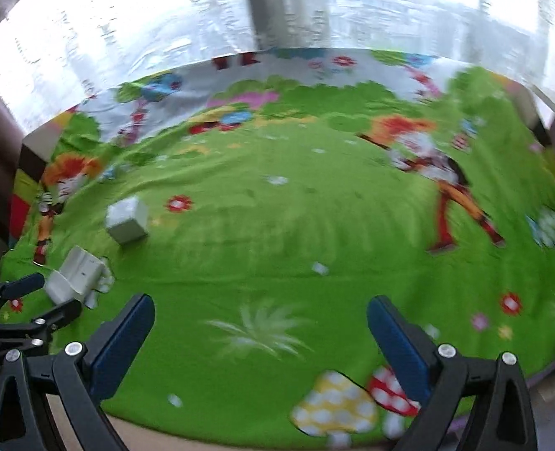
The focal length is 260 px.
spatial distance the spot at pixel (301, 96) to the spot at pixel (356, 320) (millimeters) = 391
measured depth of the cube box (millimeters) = 255
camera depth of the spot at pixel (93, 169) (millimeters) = 379
